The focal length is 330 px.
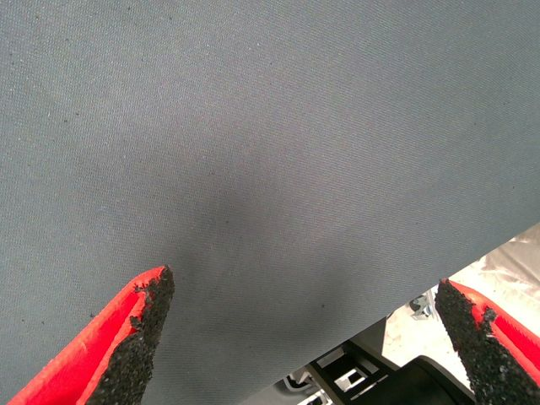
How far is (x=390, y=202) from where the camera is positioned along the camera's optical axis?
0.593 feet

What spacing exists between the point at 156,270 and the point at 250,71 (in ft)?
0.320

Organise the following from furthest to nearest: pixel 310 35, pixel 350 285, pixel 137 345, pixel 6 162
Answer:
pixel 350 285, pixel 310 35, pixel 6 162, pixel 137 345

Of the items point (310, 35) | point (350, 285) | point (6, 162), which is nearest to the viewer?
point (6, 162)

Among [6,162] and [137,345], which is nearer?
[137,345]

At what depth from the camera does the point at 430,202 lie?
0.190 meters

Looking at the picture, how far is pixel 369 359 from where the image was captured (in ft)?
1.962

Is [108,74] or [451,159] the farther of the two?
[451,159]

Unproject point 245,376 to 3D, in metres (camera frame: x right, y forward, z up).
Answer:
(-0.015, 0.168, -0.088)

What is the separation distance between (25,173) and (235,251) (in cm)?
9.0

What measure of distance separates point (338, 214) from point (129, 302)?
0.381 feet

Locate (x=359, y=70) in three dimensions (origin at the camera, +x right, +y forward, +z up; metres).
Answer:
(0.041, 0.163, 0.067)

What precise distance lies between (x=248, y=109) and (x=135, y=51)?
5.1 centimetres

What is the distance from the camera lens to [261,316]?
0.544ft

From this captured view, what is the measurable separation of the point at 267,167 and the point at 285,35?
6.0 cm

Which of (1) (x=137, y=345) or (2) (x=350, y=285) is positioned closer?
(1) (x=137, y=345)

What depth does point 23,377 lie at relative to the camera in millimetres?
135

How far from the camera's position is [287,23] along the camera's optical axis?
0.148m

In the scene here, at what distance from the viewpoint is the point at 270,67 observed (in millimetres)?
148

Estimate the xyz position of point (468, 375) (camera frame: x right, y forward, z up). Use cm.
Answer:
(5.0, 8.4, -4.4)

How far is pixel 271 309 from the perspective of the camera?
0.167 meters

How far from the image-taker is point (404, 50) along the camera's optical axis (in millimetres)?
169

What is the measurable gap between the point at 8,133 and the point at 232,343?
0.131 metres
